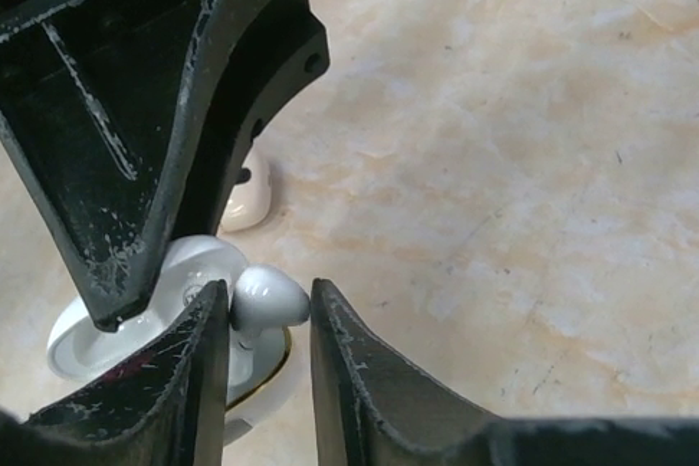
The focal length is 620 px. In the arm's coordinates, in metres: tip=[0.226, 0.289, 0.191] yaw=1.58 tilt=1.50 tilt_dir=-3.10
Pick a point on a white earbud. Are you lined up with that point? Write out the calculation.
White earbud: pixel (268, 297)
Where the gripper would land if it went straight down: (271, 294)
Offset right in the picture ≈ 0.002 m
Offset up in the picture ≈ -0.004 m
Picture right, in the arm's axes = (cos(yaw), sin(yaw)) = (cos(1.58), sin(1.58)) = (-0.009, 1.000)
Picture up, in the arm's axes = (-sin(yaw), cos(yaw)) = (-1.000, -0.009)
Move = offset right * picture right + offset up * picture up = 0.002 * (-0.009, 1.000) + (-0.004) * (-1.000, -0.009) = (0.004, 0.002) m
Goal = tip + move = (0.226, 0.289) + (0.004, 0.002) = (0.230, 0.291) m
Length of the move = sqrt(0.004^2 + 0.002^2) = 0.004 m
Lined up (within 0.02 m)? 0.004 < 0.02, so yes
